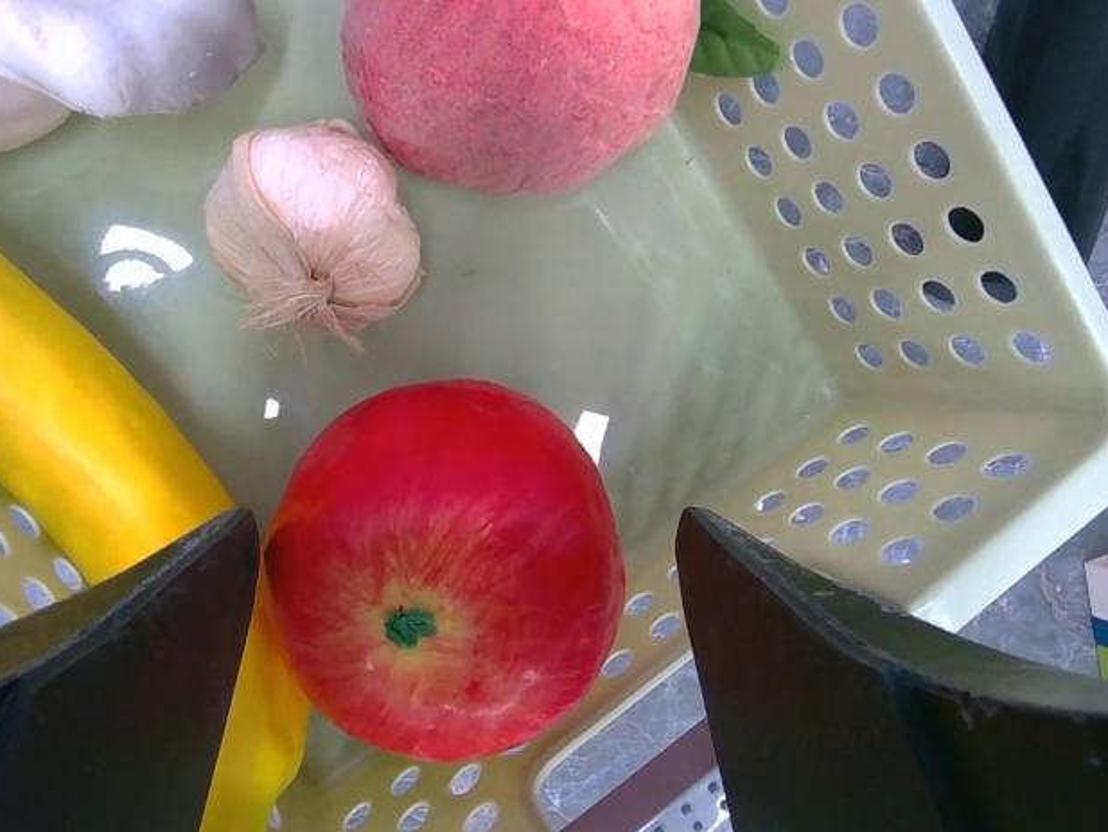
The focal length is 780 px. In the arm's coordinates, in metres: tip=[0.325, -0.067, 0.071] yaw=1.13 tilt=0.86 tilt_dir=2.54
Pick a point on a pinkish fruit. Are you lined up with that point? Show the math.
Pinkish fruit: at (521, 76)
Going straight down, the gripper lands at: (467, 530)
Gap right in the image ≈ 0.011 m
Gap up in the image ≈ 0.086 m
Image right, in the arm's axes = (cos(yaw), sin(yaw)) = (cos(1.13), sin(1.13)) = (0.427, 0.904)
Image up, in the arm's axes = (-sin(yaw), cos(yaw)) = (-0.904, 0.427)
Move = gap right × image right + gap up × image up = 0.011 × (0.427, 0.904) + 0.086 × (-0.904, 0.427) = (-0.073, 0.047) m
Target = tip + move = (0.325, -0.067) + (-0.073, 0.047) = (0.252, -0.020) m
Length of the move = √((-0.073)² + 0.047²) = 0.087 m
Lined up (within 0.02 m)? 0.087 ≥ 0.02, so no
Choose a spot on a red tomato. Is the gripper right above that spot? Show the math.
Red tomato: at (448, 568)
Going straight down, the gripper lands at: (467, 530)
Gap right in the image ≈ -0.006 m
Gap up in the image ≈ -0.003 m
Image right, in the arm's axes = (cos(yaw), sin(yaw)) = (cos(1.13), sin(1.13)) = (0.427, 0.904)
Image up, in the arm's axes = (-sin(yaw), cos(yaw)) = (-0.904, 0.427)
Move = gap right × image right + gap up × image up = -0.006 × (0.427, 0.904) + (-0.003) × (-0.904, 0.427) = (0.000, -0.007) m
Target = tip + move = (0.325, -0.067) + (0.000, -0.007) = (0.325, -0.074) m
Length of the move = √(0.000² + (-0.007)²) = 0.007 m
Lined up (within 0.02 m)? 0.007 < 0.02, so yes
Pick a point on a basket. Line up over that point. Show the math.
Basket: at (852, 360)
Going straight down, the gripper lands at: (467, 530)
Gap right in the image ≈ 0.114 m
Gap up in the image ≈ 0.036 m
Image right, in the arm's axes = (cos(yaw), sin(yaw)) = (cos(1.13), sin(1.13)) = (0.427, 0.904)
Image up, in the arm's axes = (-sin(yaw), cos(yaw)) = (-0.904, 0.427)
Move = gap right × image right + gap up × image up = 0.114 × (0.427, 0.904) + 0.036 × (-0.904, 0.427) = (0.016, 0.118) m
Target = tip + move = (0.325, -0.067) + (0.016, 0.118) = (0.341, 0.051) m
Length of the move = √(0.016² + 0.118²) = 0.119 m
Lined up to begin with (within 0.02 m)? 0.119 ≥ 0.02, so no
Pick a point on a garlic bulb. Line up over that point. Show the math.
Garlic bulb: at (315, 223)
Going straight down, the gripper lands at: (467, 530)
Gap right in the image ≈ -0.028 m
Gap up in the image ≈ 0.060 m
Image right, in the arm's axes = (cos(yaw), sin(yaw)) = (cos(1.13), sin(1.13)) = (0.427, 0.904)
Image up, in the arm's axes = (-sin(yaw), cos(yaw)) = (-0.904, 0.427)
Move = gap right × image right + gap up × image up = -0.028 × (0.427, 0.904) + 0.060 × (-0.904, 0.427) = (-0.066, 0.000) m
Target = tip + move = (0.325, -0.067) + (-0.066, 0.000) = (0.259, -0.067) m
Length of the move = √((-0.066)² + 0.000²) = 0.066 m
Lined up to begin with (within 0.02 m)? 0.066 ≥ 0.02, so no
